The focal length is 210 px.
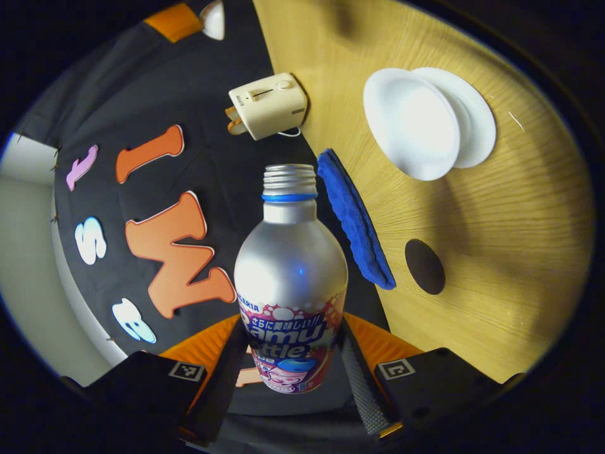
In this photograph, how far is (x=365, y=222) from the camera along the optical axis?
0.387 meters

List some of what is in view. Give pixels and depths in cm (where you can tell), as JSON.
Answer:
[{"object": "coaster", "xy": [425, 266], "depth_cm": 23.8}, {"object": "silver water bottle", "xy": [291, 265]}, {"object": "teacup", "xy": [413, 126]}]

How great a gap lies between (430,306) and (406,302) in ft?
0.331

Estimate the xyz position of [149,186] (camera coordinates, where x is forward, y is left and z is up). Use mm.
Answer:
(496, 487, 152)

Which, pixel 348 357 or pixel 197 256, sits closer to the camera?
pixel 348 357

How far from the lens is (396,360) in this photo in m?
0.066

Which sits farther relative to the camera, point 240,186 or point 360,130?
point 240,186

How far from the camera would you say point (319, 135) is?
42.2cm

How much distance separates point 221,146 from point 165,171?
20.3 centimetres

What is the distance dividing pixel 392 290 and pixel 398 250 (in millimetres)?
152

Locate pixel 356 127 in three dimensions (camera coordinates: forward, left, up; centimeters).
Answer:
(26.0, -8.3, 16.9)

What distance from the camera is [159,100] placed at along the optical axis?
0.408 meters

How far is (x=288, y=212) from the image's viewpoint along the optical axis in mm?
93

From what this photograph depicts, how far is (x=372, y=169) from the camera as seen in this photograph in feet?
0.932

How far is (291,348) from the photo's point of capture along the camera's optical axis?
94 millimetres

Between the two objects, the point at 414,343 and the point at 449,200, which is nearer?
the point at 449,200

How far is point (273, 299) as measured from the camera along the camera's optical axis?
0.281ft

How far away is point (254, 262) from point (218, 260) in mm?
439
